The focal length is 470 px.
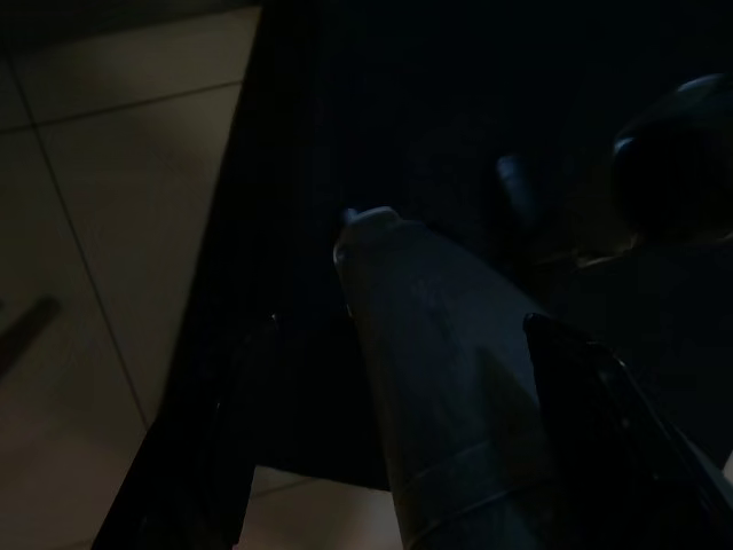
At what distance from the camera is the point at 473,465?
0.371 ft

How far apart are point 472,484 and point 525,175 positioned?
2.063 ft

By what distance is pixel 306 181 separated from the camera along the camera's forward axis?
673mm

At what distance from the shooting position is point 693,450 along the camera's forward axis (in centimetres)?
6.9

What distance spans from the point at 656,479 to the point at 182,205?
27.29 inches

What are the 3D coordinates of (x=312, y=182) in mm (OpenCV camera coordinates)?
(-83, -135, 674)

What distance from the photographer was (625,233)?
35.2 centimetres

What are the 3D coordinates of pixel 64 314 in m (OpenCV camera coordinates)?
(-0.453, 0.056, 0.693)

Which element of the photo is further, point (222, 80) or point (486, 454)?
point (222, 80)

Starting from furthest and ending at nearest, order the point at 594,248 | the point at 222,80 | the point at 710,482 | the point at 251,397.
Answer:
1. the point at 222,80
2. the point at 594,248
3. the point at 251,397
4. the point at 710,482

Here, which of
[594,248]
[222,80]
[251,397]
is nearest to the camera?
[251,397]

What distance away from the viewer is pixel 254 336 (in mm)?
95

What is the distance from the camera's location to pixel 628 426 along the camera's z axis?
0.072 m

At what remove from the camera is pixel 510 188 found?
0.678m

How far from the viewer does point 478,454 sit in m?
0.114

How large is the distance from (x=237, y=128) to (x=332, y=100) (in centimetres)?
13.9

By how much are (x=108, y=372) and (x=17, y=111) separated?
39.7cm

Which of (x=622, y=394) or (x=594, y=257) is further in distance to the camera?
(x=594, y=257)

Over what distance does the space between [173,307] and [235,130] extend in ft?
0.912

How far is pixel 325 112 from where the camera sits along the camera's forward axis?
0.652 m

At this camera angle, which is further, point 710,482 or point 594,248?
point 594,248

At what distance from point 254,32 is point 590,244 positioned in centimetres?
51.0

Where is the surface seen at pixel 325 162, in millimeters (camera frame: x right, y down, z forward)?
(-63, -164, 668)
